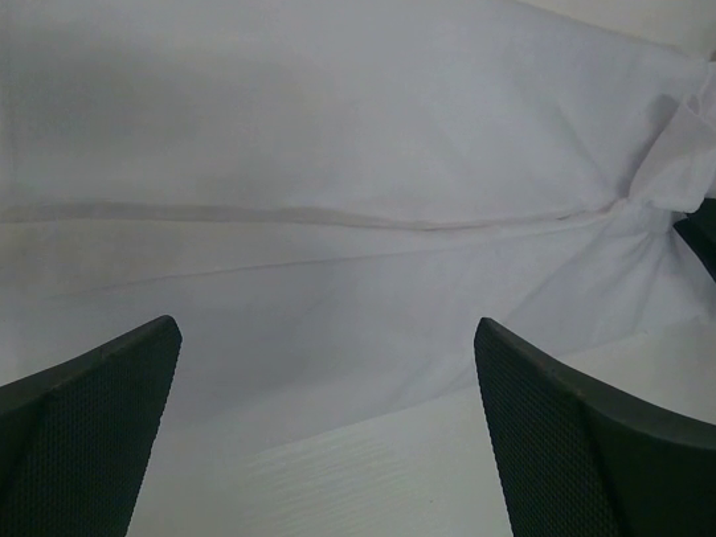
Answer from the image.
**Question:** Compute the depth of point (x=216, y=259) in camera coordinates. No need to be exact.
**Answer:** Maybe 22cm.

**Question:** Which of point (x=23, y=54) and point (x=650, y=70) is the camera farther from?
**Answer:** Looks like point (x=650, y=70).

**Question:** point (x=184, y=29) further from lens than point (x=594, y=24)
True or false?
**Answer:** false

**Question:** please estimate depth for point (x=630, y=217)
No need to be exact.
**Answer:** 38cm, roughly.

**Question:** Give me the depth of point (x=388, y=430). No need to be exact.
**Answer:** It's about 29cm away.

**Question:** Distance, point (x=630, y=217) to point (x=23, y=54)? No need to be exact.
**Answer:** Around 37cm.

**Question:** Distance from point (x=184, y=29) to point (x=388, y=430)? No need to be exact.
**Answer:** About 22cm, straight-line.

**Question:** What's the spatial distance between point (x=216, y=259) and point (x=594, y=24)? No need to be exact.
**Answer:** Approximately 27cm.

